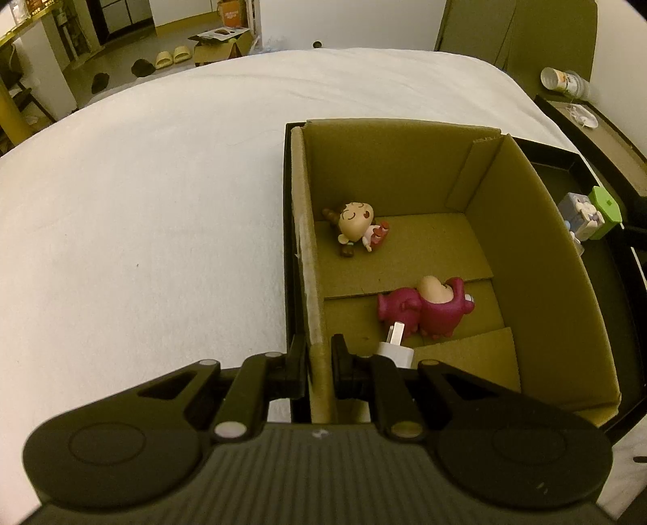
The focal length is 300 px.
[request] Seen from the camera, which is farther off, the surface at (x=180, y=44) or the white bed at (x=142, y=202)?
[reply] The surface at (x=180, y=44)
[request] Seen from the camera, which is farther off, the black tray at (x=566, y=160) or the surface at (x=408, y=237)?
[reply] The black tray at (x=566, y=160)
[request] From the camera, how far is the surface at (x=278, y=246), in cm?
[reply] 23.9 cm
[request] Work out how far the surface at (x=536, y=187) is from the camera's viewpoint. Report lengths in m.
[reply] 0.153 m
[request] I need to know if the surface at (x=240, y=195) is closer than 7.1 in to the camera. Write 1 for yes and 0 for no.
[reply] 0
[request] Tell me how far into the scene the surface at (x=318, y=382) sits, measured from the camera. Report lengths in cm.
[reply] 9.9 cm
